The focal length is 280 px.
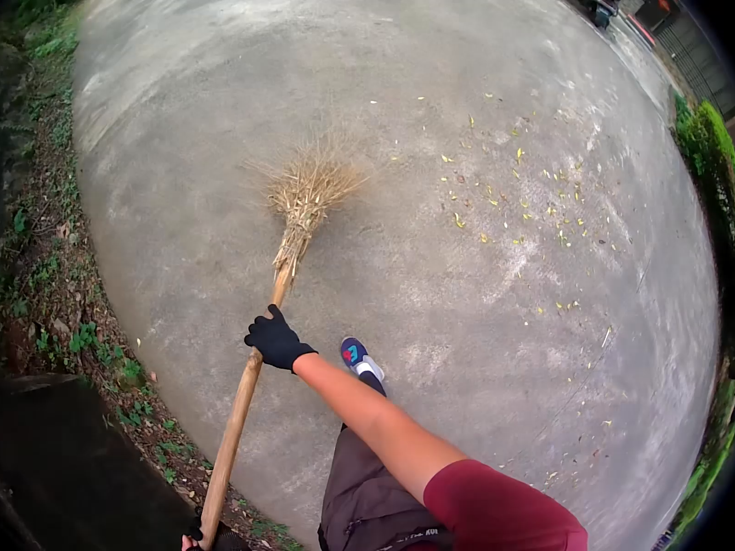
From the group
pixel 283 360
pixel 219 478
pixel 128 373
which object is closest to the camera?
pixel 219 478

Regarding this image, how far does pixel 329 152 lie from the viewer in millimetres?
1177

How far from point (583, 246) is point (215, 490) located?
6.390ft

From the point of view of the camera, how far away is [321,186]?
3.246ft

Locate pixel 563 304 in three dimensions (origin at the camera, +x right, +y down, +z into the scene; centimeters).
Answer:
(109.1, 16.3, 128.4)

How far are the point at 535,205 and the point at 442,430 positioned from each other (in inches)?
49.02

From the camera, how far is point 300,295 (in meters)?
1.192

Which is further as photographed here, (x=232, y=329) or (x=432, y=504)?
(x=232, y=329)

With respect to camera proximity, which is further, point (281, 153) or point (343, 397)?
point (281, 153)

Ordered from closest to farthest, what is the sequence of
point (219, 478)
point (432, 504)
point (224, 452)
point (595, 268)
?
1. point (432, 504)
2. point (219, 478)
3. point (224, 452)
4. point (595, 268)

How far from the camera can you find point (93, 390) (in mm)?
937

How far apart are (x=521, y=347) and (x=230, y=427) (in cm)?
132.6

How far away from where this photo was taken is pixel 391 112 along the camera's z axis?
4.180 ft

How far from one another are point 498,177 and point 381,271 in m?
0.805

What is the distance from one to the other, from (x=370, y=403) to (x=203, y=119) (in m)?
1.676

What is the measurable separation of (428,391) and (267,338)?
36.02 inches

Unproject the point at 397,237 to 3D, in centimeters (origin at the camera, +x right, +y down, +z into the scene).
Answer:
(13.3, -16.9, 124.3)

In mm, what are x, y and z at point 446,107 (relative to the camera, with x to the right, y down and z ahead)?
(450, -908, 1310)

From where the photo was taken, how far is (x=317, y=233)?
1.214 metres

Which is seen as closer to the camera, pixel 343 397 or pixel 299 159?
pixel 343 397

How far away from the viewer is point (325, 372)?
0.426m

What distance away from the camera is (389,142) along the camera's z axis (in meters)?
1.261

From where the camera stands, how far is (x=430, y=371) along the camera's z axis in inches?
47.33
